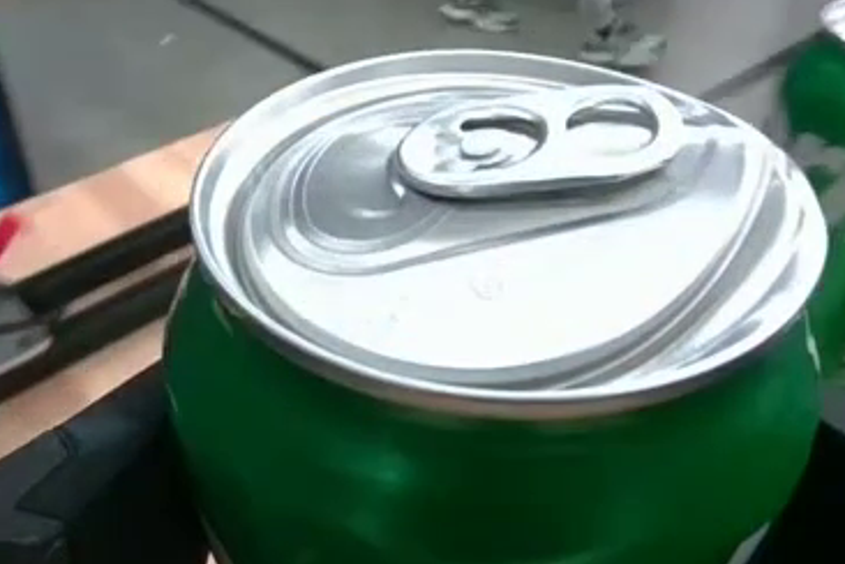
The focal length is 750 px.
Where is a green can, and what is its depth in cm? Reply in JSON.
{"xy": [499, 370], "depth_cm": 5.7}
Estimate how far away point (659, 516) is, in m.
0.06
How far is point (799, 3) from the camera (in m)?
3.14
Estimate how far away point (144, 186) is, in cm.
61.1
